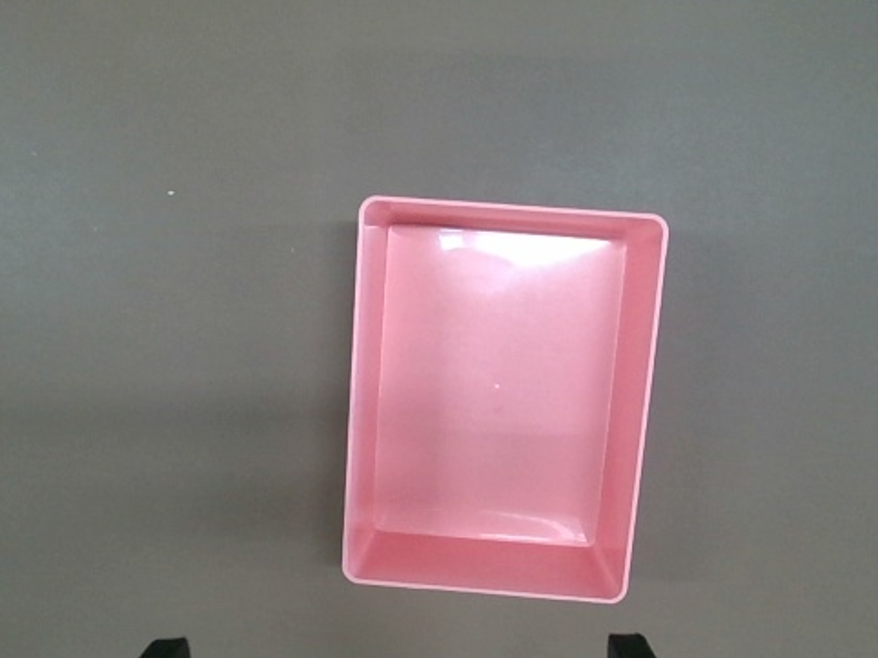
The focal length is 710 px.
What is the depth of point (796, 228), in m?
0.628
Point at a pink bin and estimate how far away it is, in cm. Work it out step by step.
Pixel: (505, 319)
Edge pixels: (488, 592), (514, 206)
Span in the image = √((514 − 488)² + (592 − 206)²) = 387 px
Actual span ≈ 32.6 cm
Depth = focal length × actual span / span in the image = 710 × 32.6 / 387 = 59.8 cm
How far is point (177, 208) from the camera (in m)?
0.656
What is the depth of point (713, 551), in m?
0.685
